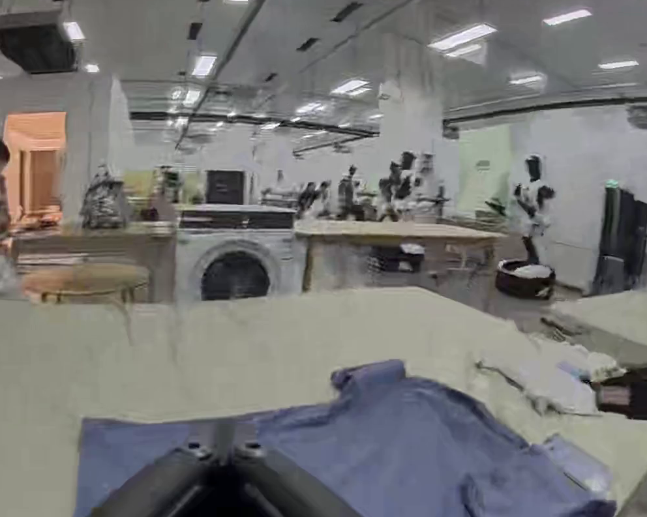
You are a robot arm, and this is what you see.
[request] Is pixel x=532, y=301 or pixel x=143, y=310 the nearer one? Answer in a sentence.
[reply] Pixel x=143, y=310 is closer.
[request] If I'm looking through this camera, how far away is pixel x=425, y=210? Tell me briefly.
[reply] Estimated at 5.00 m.
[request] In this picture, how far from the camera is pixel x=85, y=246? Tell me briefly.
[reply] 1.49 m from the camera.
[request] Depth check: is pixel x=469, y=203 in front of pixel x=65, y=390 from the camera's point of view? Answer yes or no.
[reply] no
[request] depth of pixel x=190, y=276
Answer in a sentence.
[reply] Pixel x=190, y=276 sits about 1.66 m away.
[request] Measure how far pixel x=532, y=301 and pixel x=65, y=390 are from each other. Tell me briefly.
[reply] ~4.65 m
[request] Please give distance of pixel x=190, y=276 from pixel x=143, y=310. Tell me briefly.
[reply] Just about 0.66 m.
